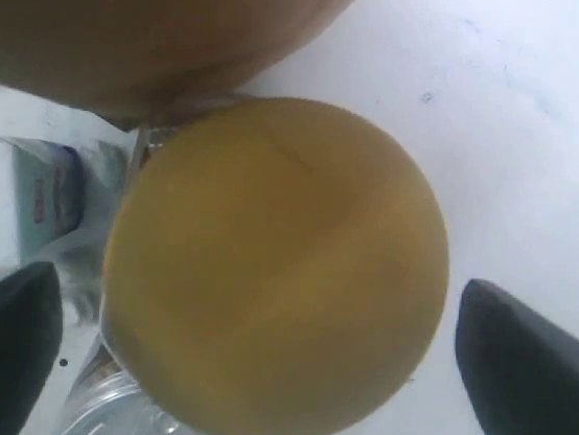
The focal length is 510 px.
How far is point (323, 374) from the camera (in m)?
0.132
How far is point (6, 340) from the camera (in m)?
0.084
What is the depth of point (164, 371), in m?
0.127
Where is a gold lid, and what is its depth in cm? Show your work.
Position in the image: (277, 215)
Opposite edges: (126, 196), (427, 347)
Apparent span = sqrt((427 - 126)^2 + (347 - 196)^2) = 337 px
True span: about 8.8 cm
Depth = focal length * true span / apparent span = 510 * 8.8 / 337 = 13.3 cm
